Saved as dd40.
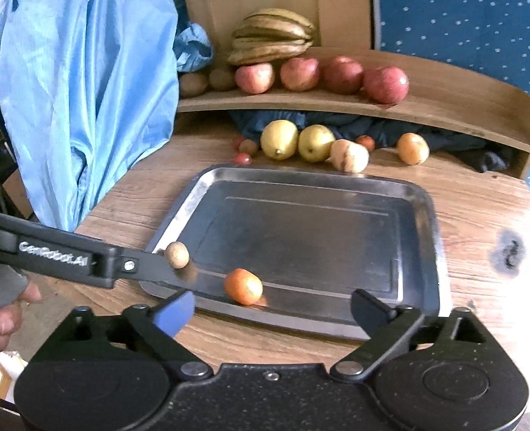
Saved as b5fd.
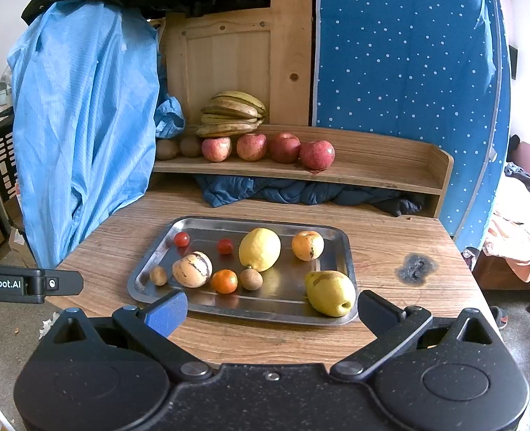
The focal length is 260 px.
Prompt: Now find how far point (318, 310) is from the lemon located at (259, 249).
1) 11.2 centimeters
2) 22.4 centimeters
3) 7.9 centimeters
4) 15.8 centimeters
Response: 1) 11.2 centimeters

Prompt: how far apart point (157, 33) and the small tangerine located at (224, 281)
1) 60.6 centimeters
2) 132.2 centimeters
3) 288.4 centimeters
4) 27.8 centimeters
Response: 1) 60.6 centimeters

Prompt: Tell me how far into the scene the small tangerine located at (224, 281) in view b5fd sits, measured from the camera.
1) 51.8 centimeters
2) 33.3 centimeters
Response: 2) 33.3 centimeters

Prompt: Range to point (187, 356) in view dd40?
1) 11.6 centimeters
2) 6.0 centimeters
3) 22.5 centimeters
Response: 2) 6.0 centimeters

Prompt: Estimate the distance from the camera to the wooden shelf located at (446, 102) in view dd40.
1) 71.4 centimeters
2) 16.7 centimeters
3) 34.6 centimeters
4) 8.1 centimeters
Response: 3) 34.6 centimeters

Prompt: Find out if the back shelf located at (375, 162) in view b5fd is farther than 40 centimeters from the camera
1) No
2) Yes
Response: 2) Yes

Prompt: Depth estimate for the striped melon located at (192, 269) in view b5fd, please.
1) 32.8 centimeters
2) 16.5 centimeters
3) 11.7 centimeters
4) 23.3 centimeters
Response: 1) 32.8 centimeters

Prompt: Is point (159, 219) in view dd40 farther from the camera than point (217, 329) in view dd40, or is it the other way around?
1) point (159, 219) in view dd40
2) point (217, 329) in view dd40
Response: 1) point (159, 219) in view dd40

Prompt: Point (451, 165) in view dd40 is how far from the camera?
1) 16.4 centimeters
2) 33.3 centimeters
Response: 2) 33.3 centimeters

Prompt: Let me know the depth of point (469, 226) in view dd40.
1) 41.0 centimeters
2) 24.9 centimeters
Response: 2) 24.9 centimeters

